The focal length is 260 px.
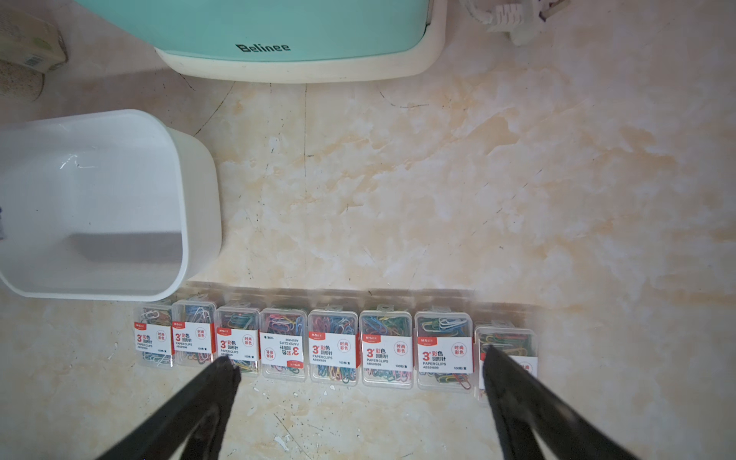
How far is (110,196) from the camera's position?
315 mm

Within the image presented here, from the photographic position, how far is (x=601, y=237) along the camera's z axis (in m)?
0.23

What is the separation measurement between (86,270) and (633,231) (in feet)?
1.97

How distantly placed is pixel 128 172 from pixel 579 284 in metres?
0.49

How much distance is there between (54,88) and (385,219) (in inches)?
17.05

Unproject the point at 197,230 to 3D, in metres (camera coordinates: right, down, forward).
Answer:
(-0.156, 0.007, 0.248)

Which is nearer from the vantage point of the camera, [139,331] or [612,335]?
[612,335]

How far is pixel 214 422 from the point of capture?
8.3 centimetres

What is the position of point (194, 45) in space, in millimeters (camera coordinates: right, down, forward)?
(-141, -141, 219)

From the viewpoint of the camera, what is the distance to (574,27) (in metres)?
0.22

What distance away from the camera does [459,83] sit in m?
0.24

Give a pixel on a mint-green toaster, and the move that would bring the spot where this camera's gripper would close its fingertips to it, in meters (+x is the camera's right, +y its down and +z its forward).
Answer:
(278, 24), offset (-0.057, -0.179, 0.084)

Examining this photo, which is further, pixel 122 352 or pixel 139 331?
pixel 122 352

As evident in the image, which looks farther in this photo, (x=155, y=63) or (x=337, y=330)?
(x=155, y=63)

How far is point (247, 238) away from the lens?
29.2 centimetres

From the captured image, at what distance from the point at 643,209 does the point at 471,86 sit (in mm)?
179

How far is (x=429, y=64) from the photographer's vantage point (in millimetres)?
226

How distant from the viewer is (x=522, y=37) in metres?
0.21
